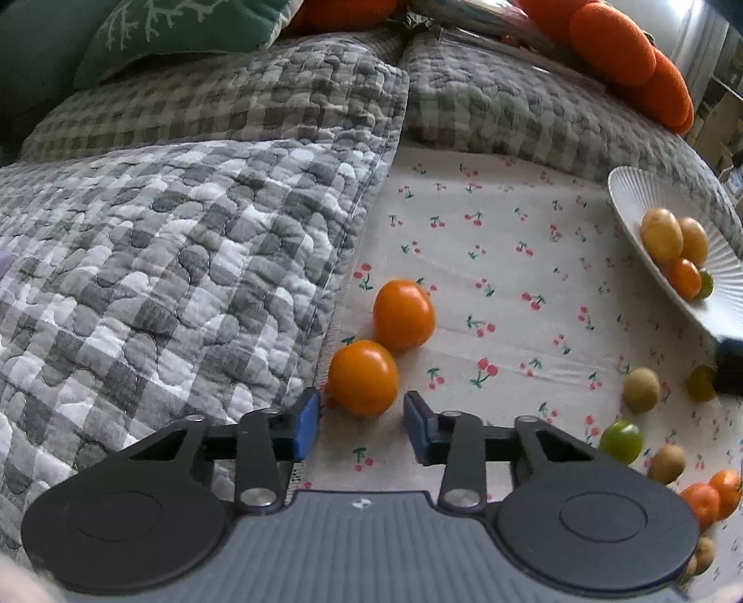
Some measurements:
Which side should I shove the cherry-print cloth at <548, 304> from, left or right, so it slides out of the frame across the closer side edge? Answer in JSON.
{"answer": "left"}
If x were measured leftward from the right edge, which of the cherry-print cloth at <548, 304> and the image centre would have the higher x, the object or the centre? Answer in JSON.
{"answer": "the centre"}
